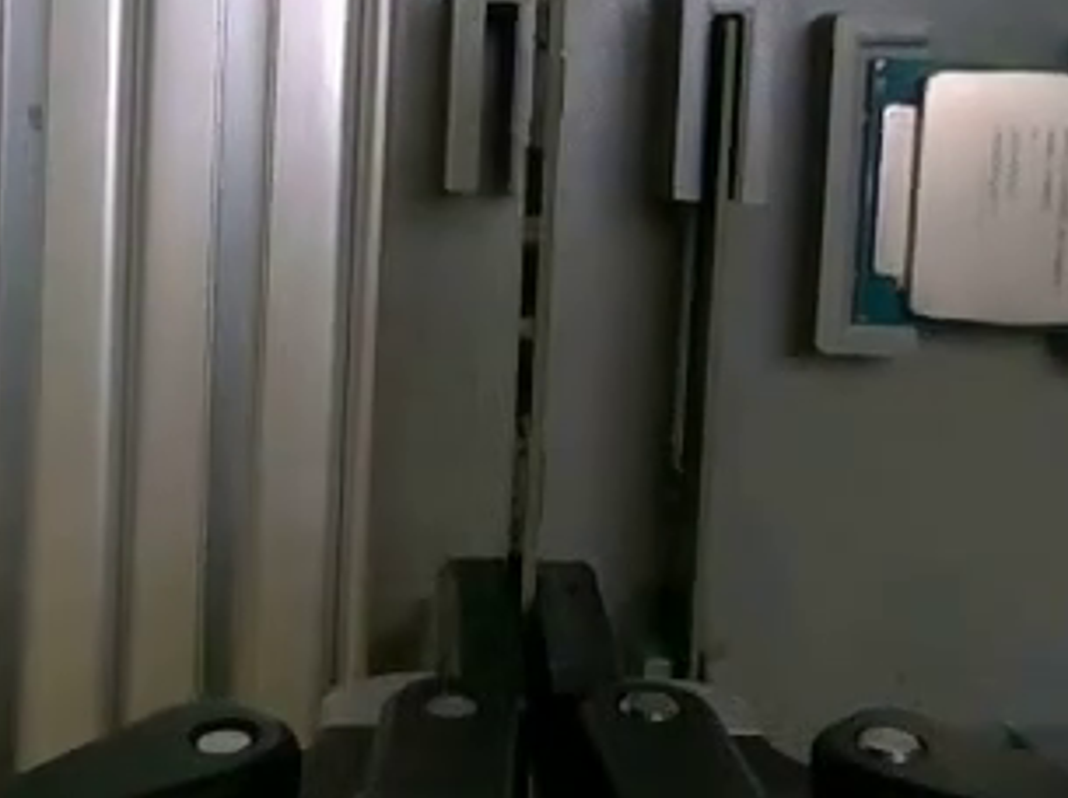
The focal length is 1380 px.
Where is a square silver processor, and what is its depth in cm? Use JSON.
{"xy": [1024, 187], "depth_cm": 22.7}
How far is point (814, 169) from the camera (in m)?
0.238
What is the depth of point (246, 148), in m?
0.248
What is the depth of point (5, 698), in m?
0.250
